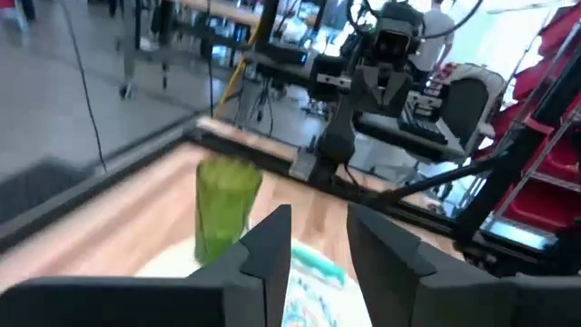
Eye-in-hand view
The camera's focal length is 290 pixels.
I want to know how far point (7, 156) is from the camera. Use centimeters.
About 170.2 centimeters.
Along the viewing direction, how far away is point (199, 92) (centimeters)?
About 356.4 centimeters.
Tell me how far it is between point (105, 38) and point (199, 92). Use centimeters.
About 190.9 centimeters.
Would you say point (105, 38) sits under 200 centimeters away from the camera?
No.
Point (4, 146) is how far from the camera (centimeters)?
About 177.3 centimeters.
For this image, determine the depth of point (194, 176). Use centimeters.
About 65.5 centimeters.
